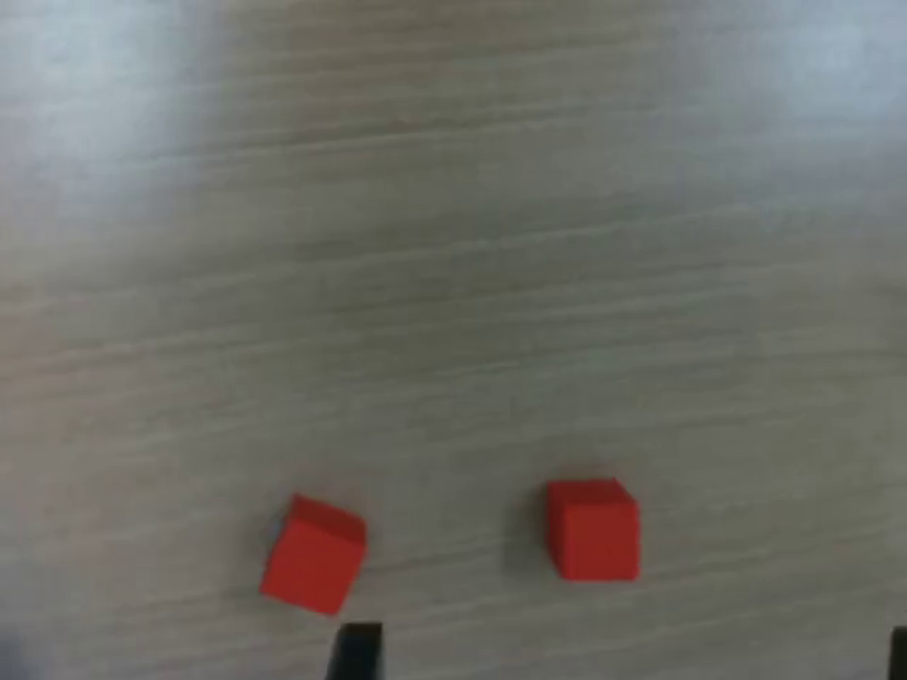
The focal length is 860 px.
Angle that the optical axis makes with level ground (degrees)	79
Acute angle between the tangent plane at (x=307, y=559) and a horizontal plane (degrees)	7
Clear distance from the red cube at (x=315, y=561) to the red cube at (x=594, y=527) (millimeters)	61
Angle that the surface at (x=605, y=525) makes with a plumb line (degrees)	86
